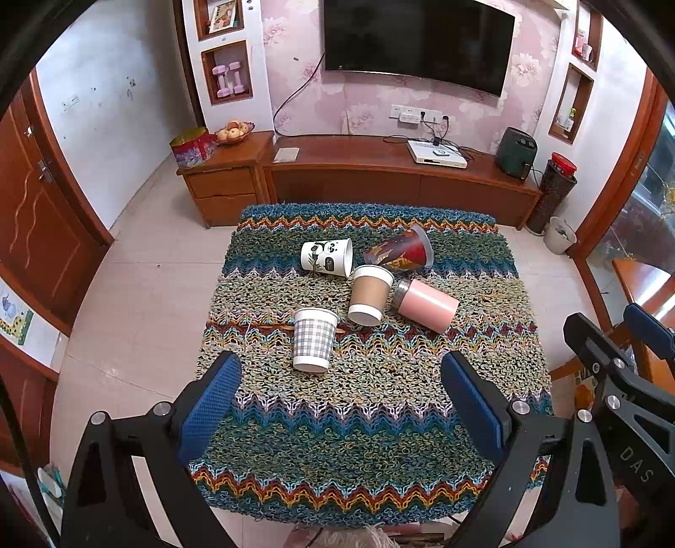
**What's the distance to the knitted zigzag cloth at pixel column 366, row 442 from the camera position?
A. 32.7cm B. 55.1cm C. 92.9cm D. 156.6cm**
A

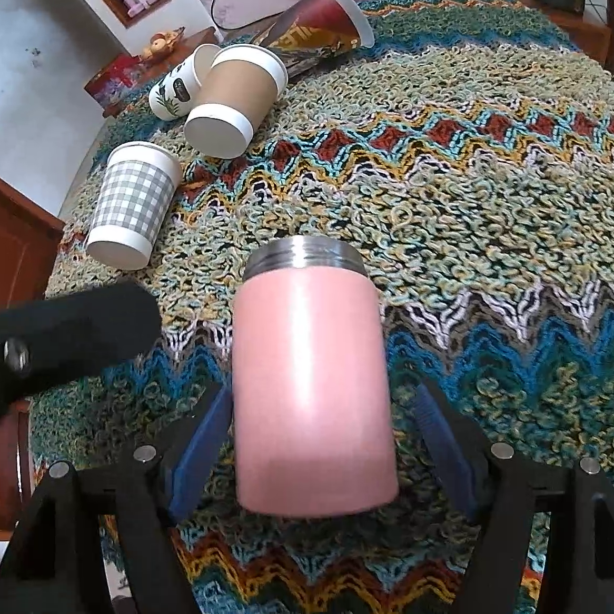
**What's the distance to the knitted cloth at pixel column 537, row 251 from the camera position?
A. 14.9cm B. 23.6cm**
A

